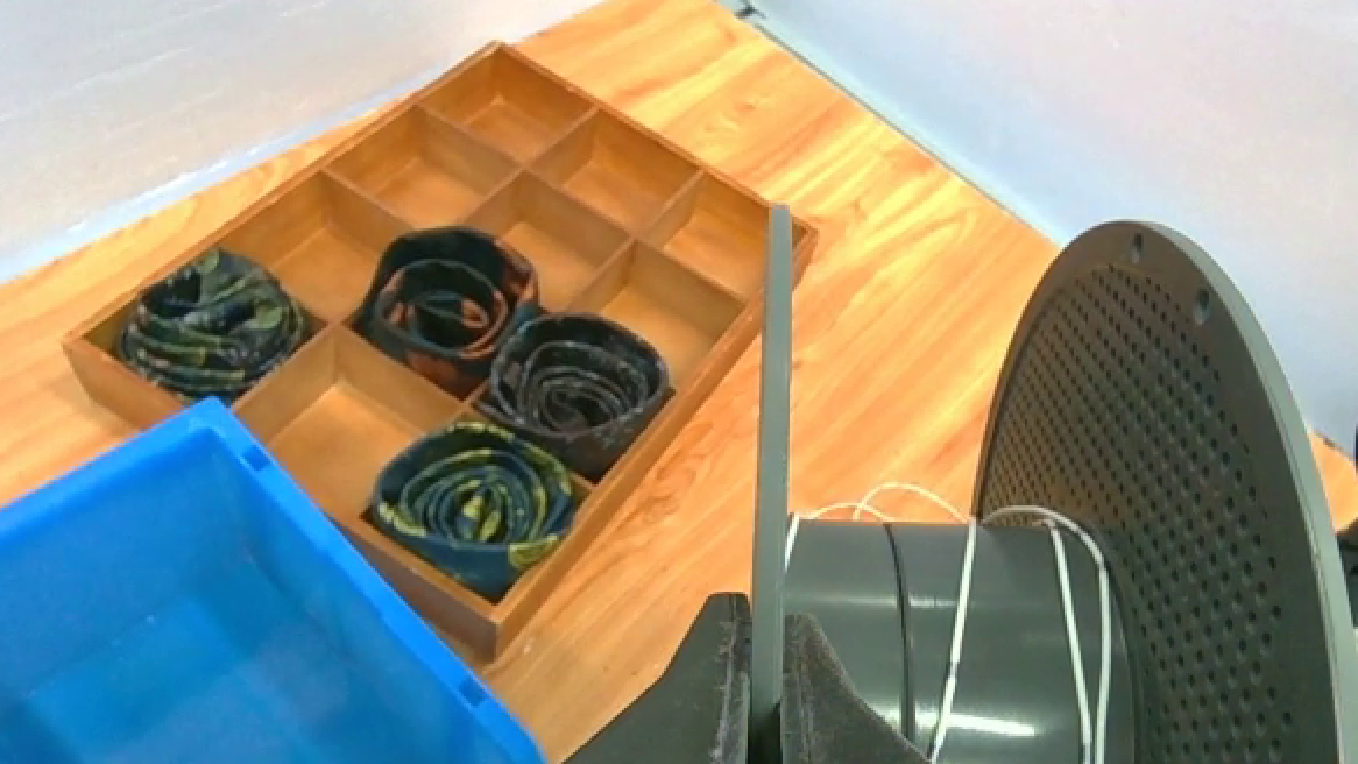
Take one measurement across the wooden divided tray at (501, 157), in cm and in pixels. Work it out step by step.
True size ≈ 27.0 cm
Opposite edges: (272, 194), (657, 455)
Apparent size = √((657 - 272)² + (455 - 194)²) = 465 px
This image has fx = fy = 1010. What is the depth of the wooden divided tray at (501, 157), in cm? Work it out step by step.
Depth = focal length · true size / apparent size = 1010 · 27.0 / 465 = 58.6 cm
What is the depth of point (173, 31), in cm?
54.2
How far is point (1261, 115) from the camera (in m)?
0.72
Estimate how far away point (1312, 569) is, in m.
0.12
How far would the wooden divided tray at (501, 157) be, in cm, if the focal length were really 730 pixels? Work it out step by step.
Depth = focal length · true size / apparent size = 730 · 27.0 / 465 = 42.4 cm
